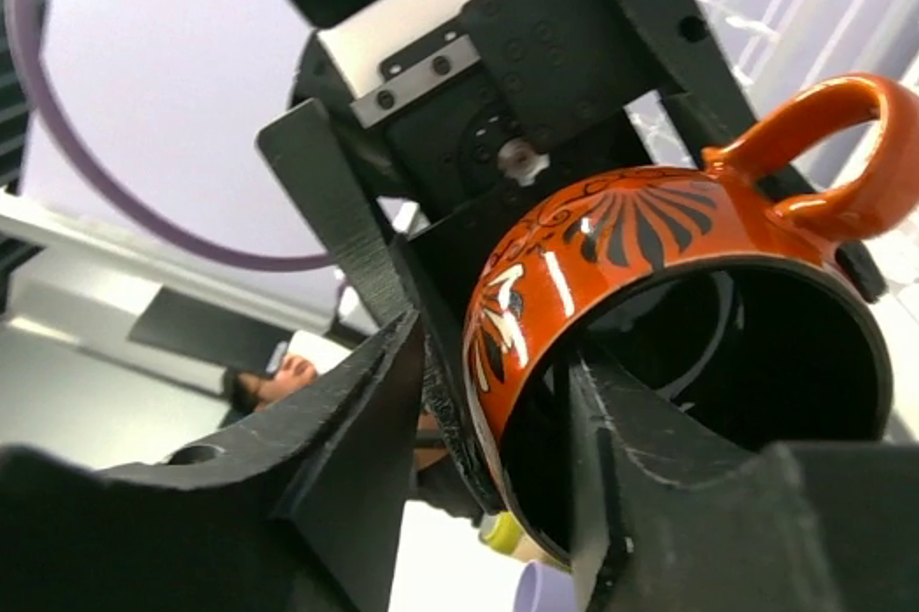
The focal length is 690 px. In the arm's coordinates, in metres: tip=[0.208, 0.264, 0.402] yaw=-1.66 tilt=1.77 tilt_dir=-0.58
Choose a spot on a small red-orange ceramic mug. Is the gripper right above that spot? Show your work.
Small red-orange ceramic mug: at (767, 292)
Going straight down, the gripper lands at: (486, 325)
Error right in the picture ≈ 0.029 m
Error up in the picture ≈ 0.008 m
Picture right, in the arm's axes = (cos(yaw), sin(yaw)) = (cos(-1.66), sin(-1.66)) = (-0.089, -0.996)
Picture up, in the arm's axes = (-sin(yaw), cos(yaw)) = (0.996, -0.089)
Move = error right * picture right + error up * picture up = 0.029 * (-0.089, -0.996) + 0.008 * (0.996, -0.089) = (0.005, -0.030) m
Goal = tip + move = (0.208, 0.264) + (0.005, -0.030) = (0.213, 0.234) m
Length of the move = sqrt(0.005^2 + (-0.030)^2) = 0.030 m
Lined up (within 0.02 m)? 0.030 >= 0.02, so no
